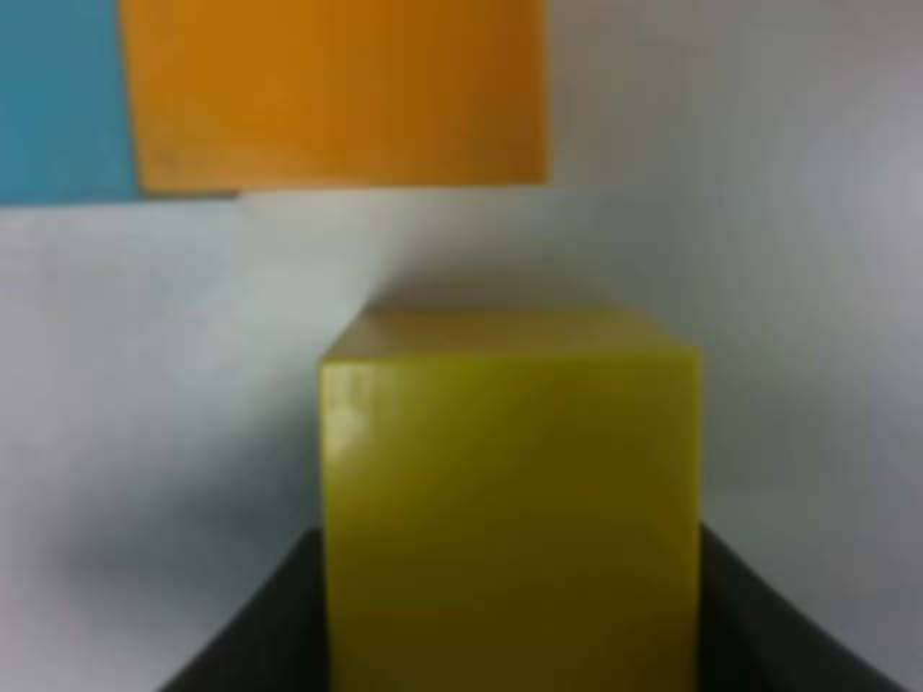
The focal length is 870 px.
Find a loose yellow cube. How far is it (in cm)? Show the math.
Location: (511, 499)
Opposite edges: (323, 498), (698, 498)
Size in the image = 698 - 323 = 375 px
Physical size ~ 4.1 cm
Distance from the camera = focal length * physical size / size in the image = 870 * 4.1 / 375 = 9.5 cm
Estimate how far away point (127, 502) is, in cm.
12.9
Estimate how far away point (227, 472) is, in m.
0.127
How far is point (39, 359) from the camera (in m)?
0.125
